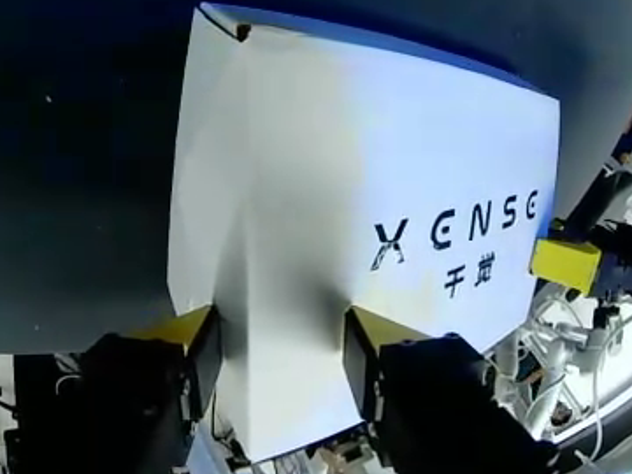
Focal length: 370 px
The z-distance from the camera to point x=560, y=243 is 171 mm.
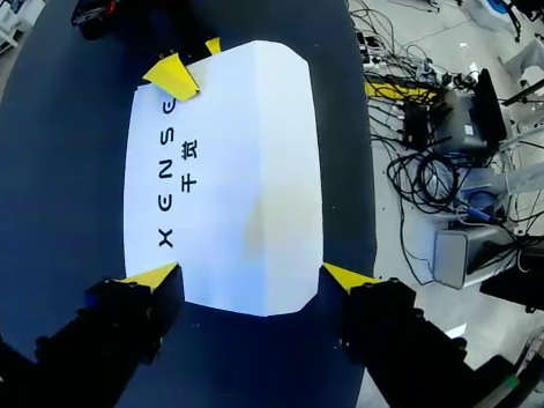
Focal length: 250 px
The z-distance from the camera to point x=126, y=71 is 234 mm.
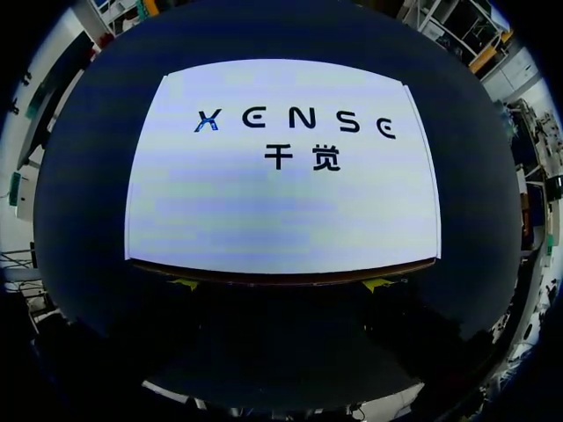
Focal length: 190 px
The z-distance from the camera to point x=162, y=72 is 143 mm.
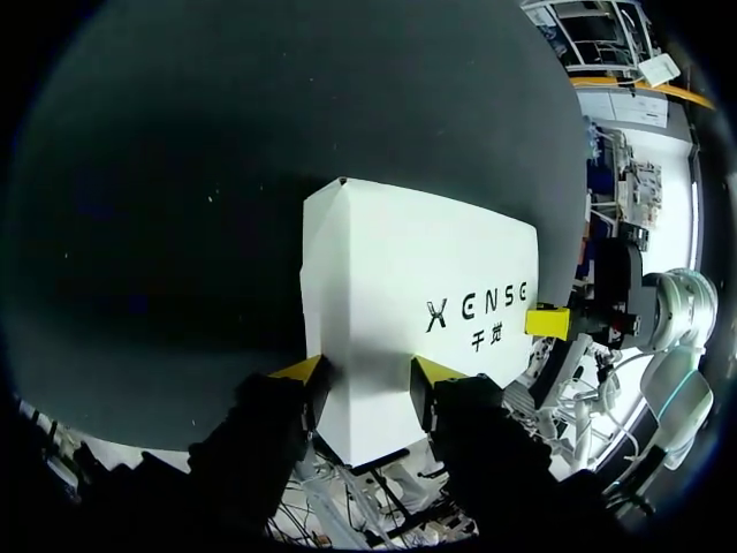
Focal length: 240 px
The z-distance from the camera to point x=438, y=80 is 139 mm.
